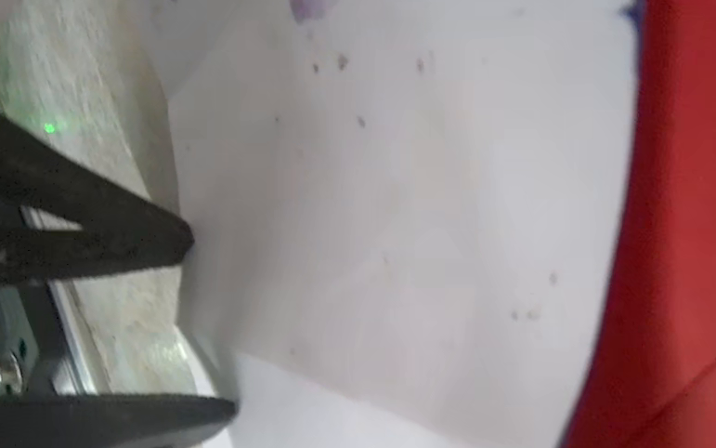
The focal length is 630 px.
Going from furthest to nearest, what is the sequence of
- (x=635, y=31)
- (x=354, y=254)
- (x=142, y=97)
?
(x=142, y=97) → (x=354, y=254) → (x=635, y=31)

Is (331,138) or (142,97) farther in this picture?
(142,97)

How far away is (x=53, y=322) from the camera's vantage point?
9.49 inches

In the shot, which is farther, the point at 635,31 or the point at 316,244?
the point at 316,244

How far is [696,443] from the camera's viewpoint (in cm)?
7.2

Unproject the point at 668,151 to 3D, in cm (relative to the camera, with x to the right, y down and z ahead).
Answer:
(3.7, -0.7, 7.3)

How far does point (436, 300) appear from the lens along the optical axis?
92 millimetres

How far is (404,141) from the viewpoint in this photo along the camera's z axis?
0.316 feet

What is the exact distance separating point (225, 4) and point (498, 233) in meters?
0.083

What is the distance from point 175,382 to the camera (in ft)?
0.603

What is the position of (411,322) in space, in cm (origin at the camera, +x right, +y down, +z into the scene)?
(0.9, 1.5, 9.7)

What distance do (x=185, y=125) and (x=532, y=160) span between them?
10.3 cm

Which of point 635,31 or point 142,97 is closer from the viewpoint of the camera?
point 635,31

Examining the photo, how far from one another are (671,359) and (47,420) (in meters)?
0.099

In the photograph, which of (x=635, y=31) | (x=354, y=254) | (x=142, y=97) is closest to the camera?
(x=635, y=31)

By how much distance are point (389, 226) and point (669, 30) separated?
0.150 ft

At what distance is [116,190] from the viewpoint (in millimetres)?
144

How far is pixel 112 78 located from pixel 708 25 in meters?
0.166

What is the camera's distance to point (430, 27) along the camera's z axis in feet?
0.301

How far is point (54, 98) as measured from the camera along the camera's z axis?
0.231 m

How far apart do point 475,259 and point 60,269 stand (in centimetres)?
11.1

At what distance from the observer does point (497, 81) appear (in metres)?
0.084

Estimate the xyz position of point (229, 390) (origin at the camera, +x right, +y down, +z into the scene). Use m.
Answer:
(-0.031, 0.040, 0.154)
